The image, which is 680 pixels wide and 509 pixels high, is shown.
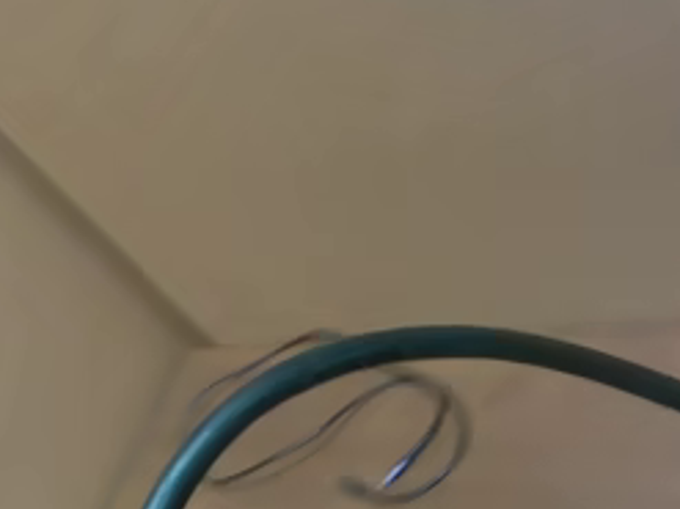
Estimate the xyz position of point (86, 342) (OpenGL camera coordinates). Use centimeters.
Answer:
(-32.7, -11.4, -112.0)

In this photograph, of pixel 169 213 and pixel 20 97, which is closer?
pixel 20 97

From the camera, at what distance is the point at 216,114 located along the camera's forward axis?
2.673ft

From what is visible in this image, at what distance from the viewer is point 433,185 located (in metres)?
0.800

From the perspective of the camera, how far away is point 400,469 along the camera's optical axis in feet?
2.902

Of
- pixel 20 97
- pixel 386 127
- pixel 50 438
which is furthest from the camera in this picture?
pixel 50 438

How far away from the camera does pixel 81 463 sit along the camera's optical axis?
1.083 m

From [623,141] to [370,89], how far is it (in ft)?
0.604

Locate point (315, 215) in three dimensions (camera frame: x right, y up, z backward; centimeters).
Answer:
(-2.8, 3.7, -88.6)

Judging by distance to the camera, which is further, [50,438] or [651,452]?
[50,438]

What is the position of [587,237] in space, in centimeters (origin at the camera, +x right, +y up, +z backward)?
(19.3, 1.2, -78.8)

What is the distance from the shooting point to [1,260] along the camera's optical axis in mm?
1048

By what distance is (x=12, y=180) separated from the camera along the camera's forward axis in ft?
3.531

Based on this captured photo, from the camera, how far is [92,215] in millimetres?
1039

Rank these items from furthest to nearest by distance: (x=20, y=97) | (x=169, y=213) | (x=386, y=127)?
(x=169, y=213)
(x=20, y=97)
(x=386, y=127)

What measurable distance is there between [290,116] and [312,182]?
0.083 m

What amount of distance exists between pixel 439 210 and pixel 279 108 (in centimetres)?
16.5

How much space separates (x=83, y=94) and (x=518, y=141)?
0.406 metres

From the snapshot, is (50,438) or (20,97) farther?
(50,438)

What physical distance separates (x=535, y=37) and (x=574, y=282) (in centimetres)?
26.3

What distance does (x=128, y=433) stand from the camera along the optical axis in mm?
1145

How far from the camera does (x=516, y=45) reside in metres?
0.657

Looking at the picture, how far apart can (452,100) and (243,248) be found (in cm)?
33.6
